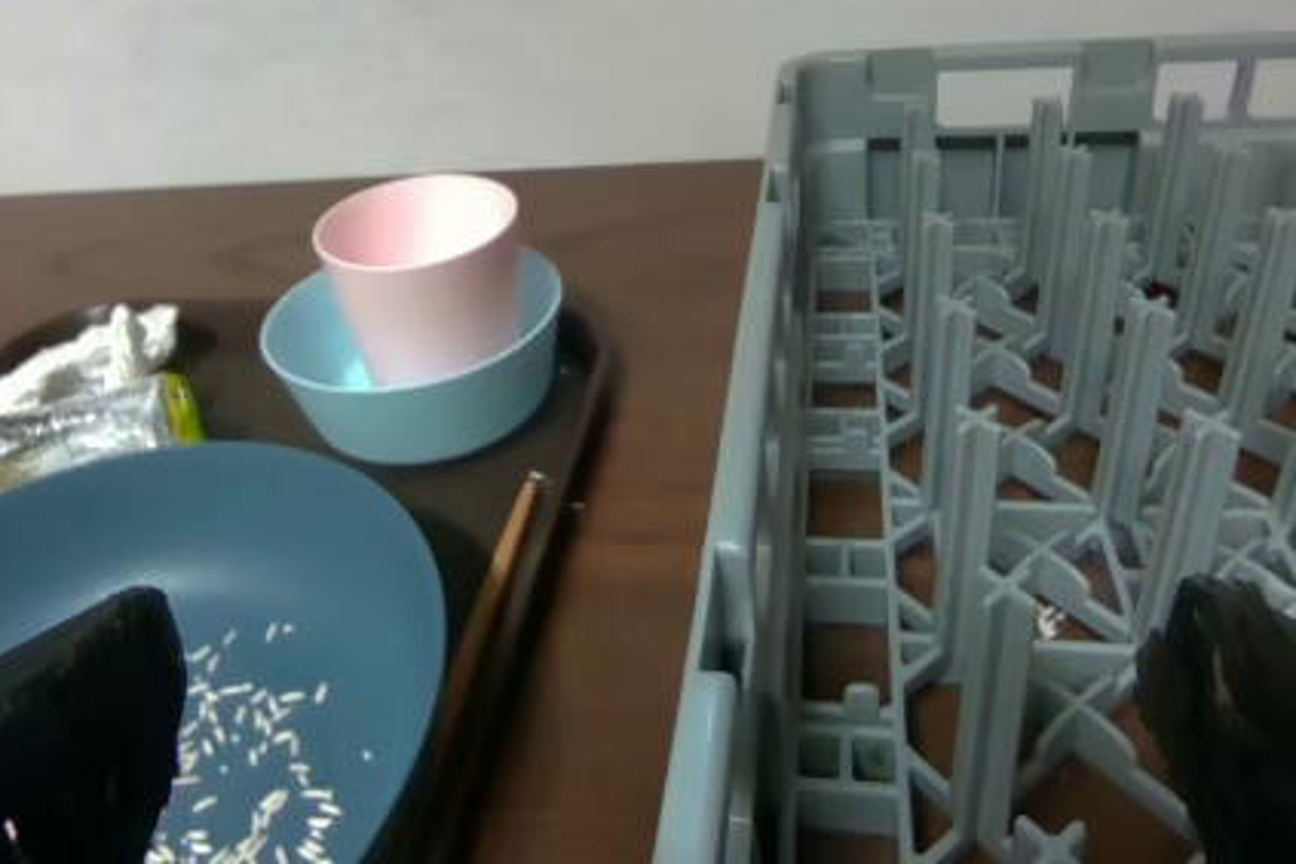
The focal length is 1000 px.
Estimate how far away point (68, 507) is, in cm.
31.6
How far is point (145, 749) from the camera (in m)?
0.089
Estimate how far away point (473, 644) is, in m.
0.296
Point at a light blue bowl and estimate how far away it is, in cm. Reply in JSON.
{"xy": [430, 421], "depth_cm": 36.1}
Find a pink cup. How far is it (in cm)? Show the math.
Location: (396, 277)
Endpoints: (340, 304), (518, 245)
Size in the image = √((518 − 340)² + (304 − 245)²) = 188 px
Real size ≈ 6.6 cm
Distance = focal length × real size / size in the image = 1000 × 6.6 / 188 = 35.1 cm
